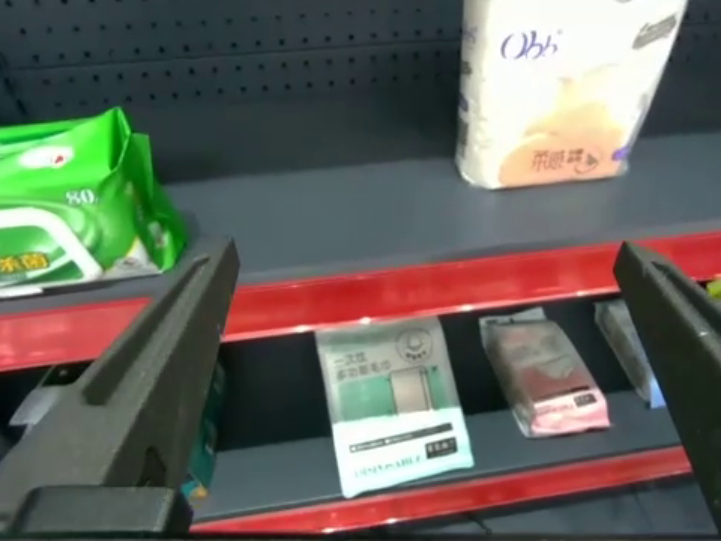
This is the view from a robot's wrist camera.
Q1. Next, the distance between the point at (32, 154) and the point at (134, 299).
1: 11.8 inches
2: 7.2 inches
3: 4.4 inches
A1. 3

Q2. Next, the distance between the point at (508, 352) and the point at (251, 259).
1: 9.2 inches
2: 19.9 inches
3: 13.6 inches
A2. 2

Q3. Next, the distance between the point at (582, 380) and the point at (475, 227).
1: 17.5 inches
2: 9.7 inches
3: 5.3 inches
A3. 1

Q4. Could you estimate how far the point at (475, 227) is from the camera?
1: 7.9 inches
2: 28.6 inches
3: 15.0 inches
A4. 3

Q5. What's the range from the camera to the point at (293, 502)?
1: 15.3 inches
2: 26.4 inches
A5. 2

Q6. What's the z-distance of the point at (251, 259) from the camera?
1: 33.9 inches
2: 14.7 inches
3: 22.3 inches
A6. 2

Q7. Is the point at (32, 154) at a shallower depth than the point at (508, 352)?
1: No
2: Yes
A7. 2

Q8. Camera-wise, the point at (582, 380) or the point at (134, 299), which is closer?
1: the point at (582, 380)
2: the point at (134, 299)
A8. 2

